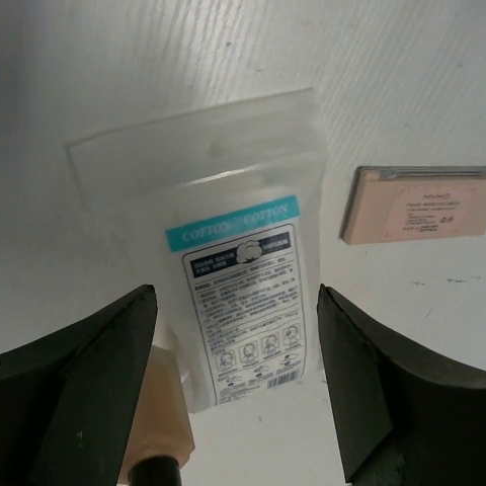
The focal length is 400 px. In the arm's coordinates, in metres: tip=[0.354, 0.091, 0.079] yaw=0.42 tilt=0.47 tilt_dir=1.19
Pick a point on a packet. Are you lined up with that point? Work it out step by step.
Packet: pixel (232, 193)
Where the gripper would land: (215, 254)
Offset right in the picture ≈ 0.012 m
Offset up in the picture ≈ 0.022 m
Picture right, in the arm's axes = (cos(yaw), sin(yaw)) = (cos(0.42), sin(0.42)) = (0.913, 0.408)
Picture up, in the arm's axes = (-sin(yaw), cos(yaw)) = (-0.408, 0.913)
Move = offset right * picture right + offset up * picture up = 0.012 * (0.913, 0.408) + 0.022 * (-0.408, 0.913) = (0.002, 0.025) m
New position = tip + move = (0.354, 0.091) + (0.002, 0.025) = (0.356, 0.116) m
Distance to move = sqrt(0.002^2 + 0.025^2) = 0.025 m
Lined up (within 0.02 m)? 0.025 >= 0.02, so no
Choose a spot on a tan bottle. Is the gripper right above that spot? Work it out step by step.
Tan bottle: pixel (160, 405)
Where the gripper would land: (215, 254)
Offset right in the picture ≈ -0.035 m
Offset up in the picture ≈ -0.073 m
Picture right, in the arm's axes = (cos(yaw), sin(yaw)) = (cos(0.42), sin(0.42)) = (0.913, 0.408)
Picture up, in the arm's axes = (-sin(yaw), cos(yaw)) = (-0.408, 0.913)
Move = offset right * picture right + offset up * picture up = -0.035 * (0.913, 0.408) + (-0.073) * (-0.408, 0.913) = (-0.002, -0.081) m
New position = tip + move = (0.354, 0.091) + (-0.002, -0.081) = (0.352, 0.010) m
Distance to move = sqrt((-0.002)^2 + (-0.081)^2) = 0.081 m
Lined up (within 0.02 m)? 0.081 >= 0.02, so no
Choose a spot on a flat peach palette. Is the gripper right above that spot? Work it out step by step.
Flat peach palette: pixel (425, 203)
Where the gripper would land: (215, 254)
Offset right in the picture ≈ 0.132 m
Offset up in the picture ≈ -0.005 m, after correcting for the viewing angle (in raw pixels, the point is above the landing spot)
Picture right, in the arm's axes = (cos(yaw), sin(yaw)) = (cos(0.42), sin(0.42)) = (0.913, 0.408)
Picture up, in the arm's axes = (-sin(yaw), cos(yaw)) = (-0.408, 0.913)
Move = offset right * picture right + offset up * picture up = 0.132 * (0.913, 0.408) + (-0.005) * (-0.408, 0.913) = (0.123, 0.049) m
New position = tip + move = (0.354, 0.091) + (0.123, 0.049) = (0.477, 0.140) m
Distance to move = sqrt(0.123^2 + 0.049^2) = 0.132 m
Lined up (within 0.02 m)? 0.132 >= 0.02, so no
